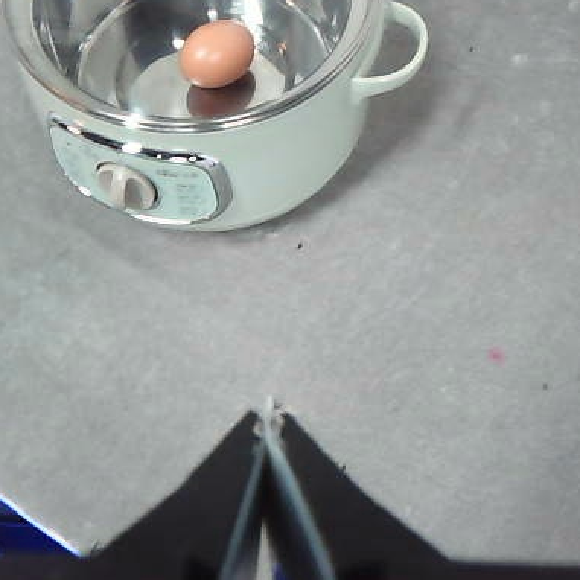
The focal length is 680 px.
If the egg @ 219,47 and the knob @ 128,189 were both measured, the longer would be the egg.
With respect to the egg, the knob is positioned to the left in the frame.
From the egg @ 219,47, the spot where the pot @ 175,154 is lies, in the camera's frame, 20 mm left, 89 mm down and 76 mm back.
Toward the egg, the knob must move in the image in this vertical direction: up.
